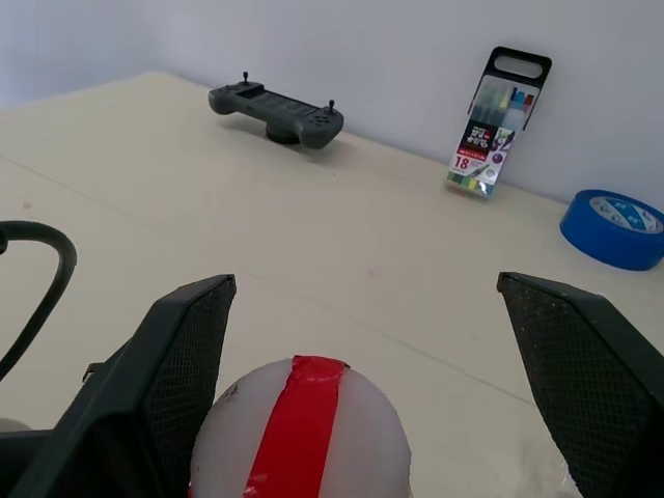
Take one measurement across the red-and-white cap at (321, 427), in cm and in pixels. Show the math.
Real span ~ 3.7 cm
Endpoints: (201, 427), (402, 427)
Span in pixels = 402 - 201 = 201 px
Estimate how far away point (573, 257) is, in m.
0.498
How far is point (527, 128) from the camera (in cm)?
59.0
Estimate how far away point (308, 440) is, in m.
0.066
